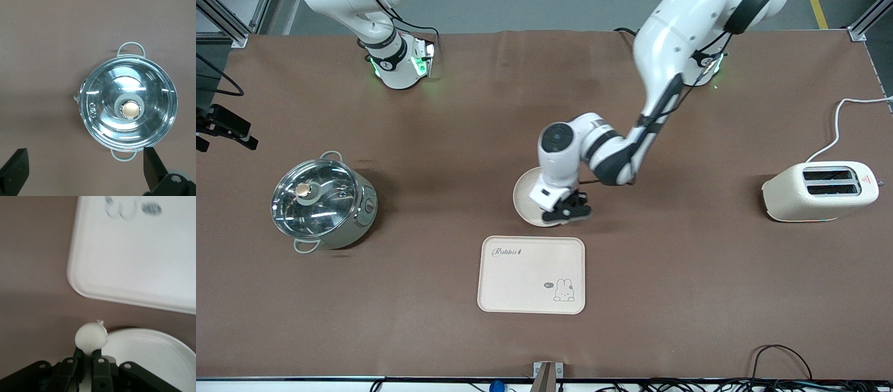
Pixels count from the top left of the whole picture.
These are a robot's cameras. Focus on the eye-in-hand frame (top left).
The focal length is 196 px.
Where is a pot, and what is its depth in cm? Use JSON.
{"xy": [128, 107], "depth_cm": 43.3}
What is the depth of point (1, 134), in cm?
63.9
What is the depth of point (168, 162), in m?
0.627
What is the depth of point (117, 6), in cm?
59.7
